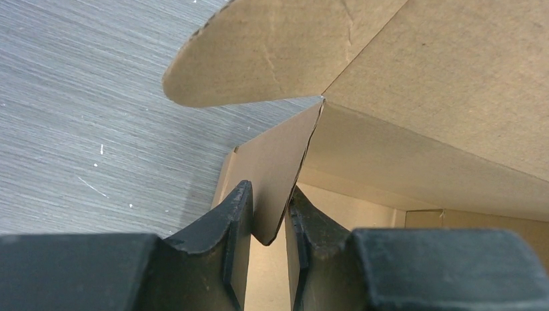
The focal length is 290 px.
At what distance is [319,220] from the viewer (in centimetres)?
9.5

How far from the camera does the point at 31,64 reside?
0.977 feet

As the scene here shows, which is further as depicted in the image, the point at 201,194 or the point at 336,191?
the point at 336,191

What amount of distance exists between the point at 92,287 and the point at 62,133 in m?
0.334

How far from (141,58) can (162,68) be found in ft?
0.082

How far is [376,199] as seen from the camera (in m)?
0.372

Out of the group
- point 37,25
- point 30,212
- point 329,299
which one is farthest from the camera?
point 37,25

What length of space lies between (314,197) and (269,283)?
11.4 cm

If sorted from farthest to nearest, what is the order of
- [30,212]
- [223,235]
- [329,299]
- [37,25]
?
[37,25] → [30,212] → [223,235] → [329,299]

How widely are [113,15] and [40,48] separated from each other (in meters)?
0.084

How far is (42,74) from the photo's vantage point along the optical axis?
0.981 feet

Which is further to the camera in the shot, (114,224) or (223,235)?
(114,224)

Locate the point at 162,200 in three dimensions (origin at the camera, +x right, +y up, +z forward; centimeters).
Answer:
(-12.1, -4.9, 31.0)

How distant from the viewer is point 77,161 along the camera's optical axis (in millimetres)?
294

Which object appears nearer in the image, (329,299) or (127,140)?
(329,299)

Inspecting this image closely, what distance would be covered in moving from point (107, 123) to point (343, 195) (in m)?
0.294

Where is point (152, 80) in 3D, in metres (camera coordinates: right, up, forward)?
(-0.141, 0.086, 0.330)

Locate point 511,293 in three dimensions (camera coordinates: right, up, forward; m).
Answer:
(0.025, -0.014, 0.030)

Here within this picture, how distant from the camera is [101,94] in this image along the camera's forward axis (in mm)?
312

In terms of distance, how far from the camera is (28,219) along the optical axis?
0.897 ft

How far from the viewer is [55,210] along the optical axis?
281mm

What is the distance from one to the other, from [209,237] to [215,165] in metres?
0.257

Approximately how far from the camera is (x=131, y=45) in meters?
0.330
